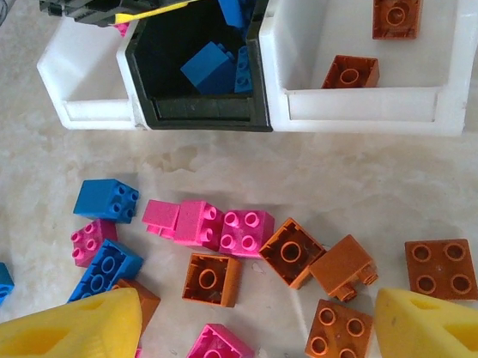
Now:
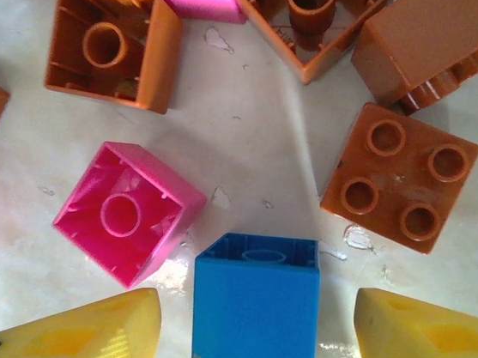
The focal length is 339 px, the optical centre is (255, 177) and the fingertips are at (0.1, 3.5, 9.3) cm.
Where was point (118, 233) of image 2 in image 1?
out of view
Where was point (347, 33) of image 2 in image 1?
[307, 269]
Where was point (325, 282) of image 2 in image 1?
out of view
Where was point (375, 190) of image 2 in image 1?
[325, 342]
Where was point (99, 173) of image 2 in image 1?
[203, 340]
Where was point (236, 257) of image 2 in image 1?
out of view
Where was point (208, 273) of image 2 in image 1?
out of view
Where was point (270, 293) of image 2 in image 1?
out of view
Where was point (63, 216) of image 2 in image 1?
out of view
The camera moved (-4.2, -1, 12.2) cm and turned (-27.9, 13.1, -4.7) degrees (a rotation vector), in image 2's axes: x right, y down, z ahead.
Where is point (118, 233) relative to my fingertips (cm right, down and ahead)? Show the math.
Match in image 1: out of view, so can't triangulate
Depth: about 9.9 cm
Right of the camera = (x - centre x) * depth / focal length = (118 - 255) * 9.9 / 339 = -4.0 cm
Down from the camera = (y - centre y) * depth / focal length = (233 - 177) * 9.9 / 339 = 1.6 cm
From the fingertips = (right, down, depth) - fingertips = (-4.0, 1.6, 9.9) - (0.1, 3.5, 9.3) = (-4.1, -1.9, 0.6) cm
Between the fingers? maybe
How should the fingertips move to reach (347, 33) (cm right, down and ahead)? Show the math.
Match in image 1: (307, 269)
Lens distortion: small
With the camera's turn undone = (307, 269) rotated by (27.9, -13.1, 4.7) degrees = (227, 101)
Disparity in x = 227 - 347 = -120 px
Pixels from centre = 227 - 255 = -28 px
Depth = (focal length * move right - pixels from centre * move ahead) / disparity = (339 * (-4.2) - (-28) * 12.2) / (-120) = (-1423.8 - (-341.6)) / (-120) = -1082.2 / (-120) = 9.0 cm
Right of the camera = (x - centre x) * depth / focal length = (347 - 255) * 9.0 / 339 = 2.4 cm
Down from the camera = (y - centre y) * depth / focal length = (33 - 177) * 9.0 / 339 = -3.8 cm
From the fingertips = (right, down, depth) - fingertips = (2.4, -3.8, 9.0) - (0.1, 3.5, 9.3) = (2.3, -7.3, -0.3) cm
Between the fingers? no
